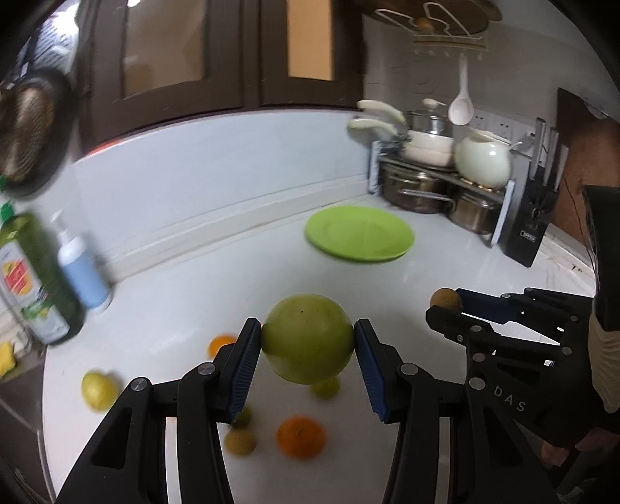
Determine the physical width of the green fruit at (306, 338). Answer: about 4.4 centimetres
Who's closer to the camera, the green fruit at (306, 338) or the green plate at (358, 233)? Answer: the green fruit
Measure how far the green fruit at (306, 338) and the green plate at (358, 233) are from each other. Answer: about 41.4 centimetres
